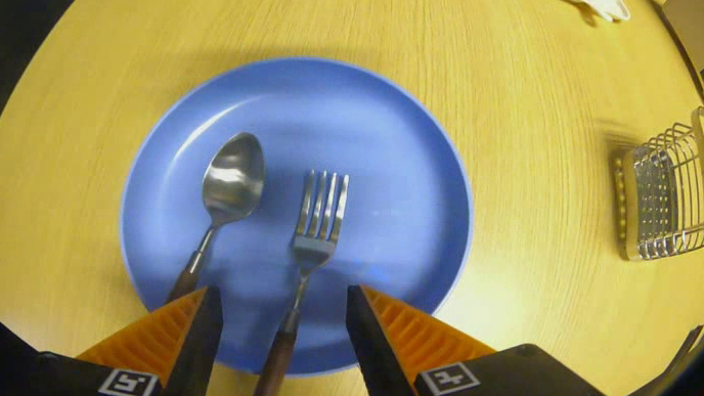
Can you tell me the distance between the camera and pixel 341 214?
19.7cm

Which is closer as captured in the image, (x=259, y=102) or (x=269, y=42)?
(x=259, y=102)

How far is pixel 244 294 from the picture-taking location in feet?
0.601

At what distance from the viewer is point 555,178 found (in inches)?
8.08

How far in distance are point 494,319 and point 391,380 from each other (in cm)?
13.0

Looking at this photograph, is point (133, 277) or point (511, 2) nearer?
point (133, 277)

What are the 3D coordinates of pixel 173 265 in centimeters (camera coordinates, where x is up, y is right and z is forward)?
(-5.1, -10.8, 18.3)

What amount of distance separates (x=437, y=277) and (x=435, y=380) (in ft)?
0.344

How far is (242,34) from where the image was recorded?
24.2cm

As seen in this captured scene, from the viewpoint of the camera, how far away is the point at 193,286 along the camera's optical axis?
173mm

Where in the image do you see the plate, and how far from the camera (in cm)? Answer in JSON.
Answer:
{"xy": [399, 140], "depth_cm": 20.4}

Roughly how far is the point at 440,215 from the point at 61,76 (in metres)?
0.390

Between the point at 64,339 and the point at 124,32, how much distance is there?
0.349 meters

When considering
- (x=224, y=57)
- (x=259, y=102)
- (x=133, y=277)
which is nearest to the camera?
(x=133, y=277)

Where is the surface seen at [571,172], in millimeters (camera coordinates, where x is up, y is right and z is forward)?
(15, 162, 205)

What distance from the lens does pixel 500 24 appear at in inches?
9.49

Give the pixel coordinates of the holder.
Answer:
(675,191)

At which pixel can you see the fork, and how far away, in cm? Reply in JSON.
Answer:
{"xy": [315, 249], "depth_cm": 19.0}

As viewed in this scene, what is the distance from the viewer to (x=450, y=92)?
0.225 metres

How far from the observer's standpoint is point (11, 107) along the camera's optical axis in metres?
0.223
